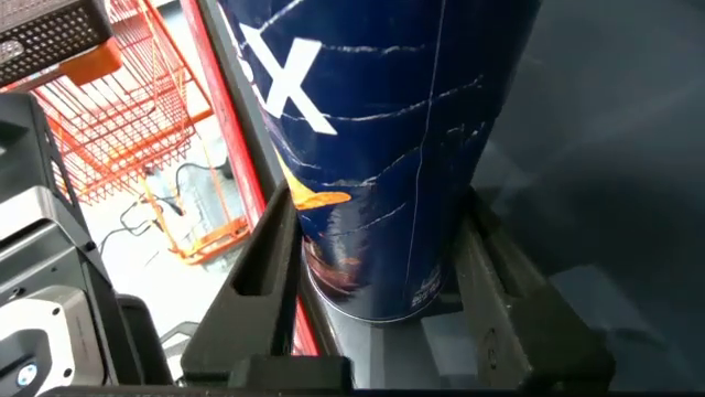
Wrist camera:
Taking depth into account, point (24, 275) and point (305, 309) are 341 millimetres apart.
Measured from the camera, point (443, 369) is 159 millimetres away.
Point (553, 248) is at a depth of 180 millimetres.
Along the optical axis, point (228, 227) is offset behind point (305, 309) by 1043 millimetres.
The distance from the camera to point (234, 139) is 248 millimetres.
The depth of point (24, 275) is 349 millimetres.
